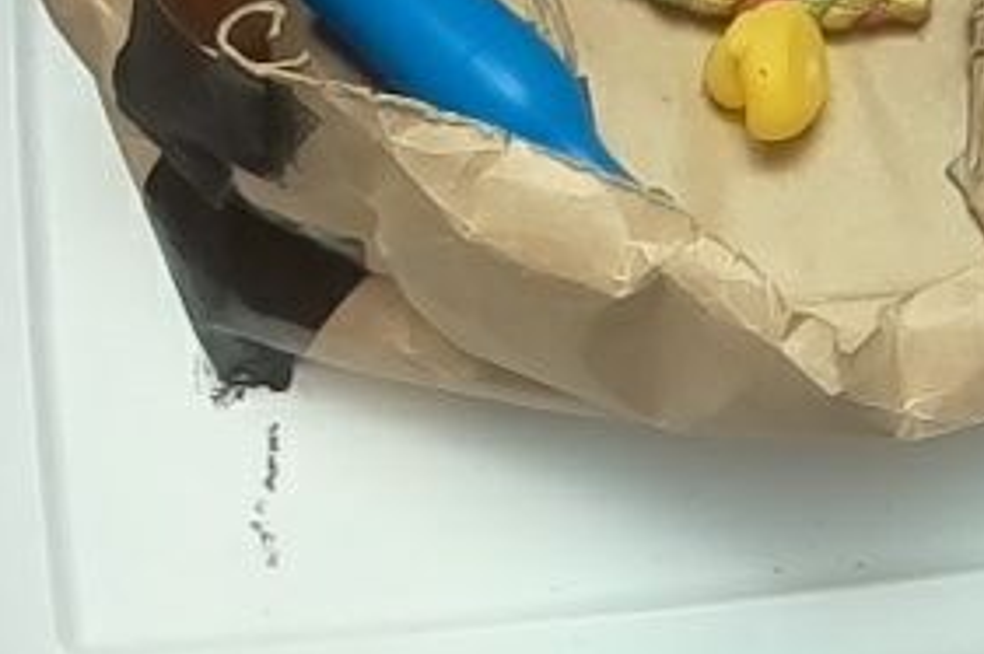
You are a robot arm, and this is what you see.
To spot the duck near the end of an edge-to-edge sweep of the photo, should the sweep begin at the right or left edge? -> Left
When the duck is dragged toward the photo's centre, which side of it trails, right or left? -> Right
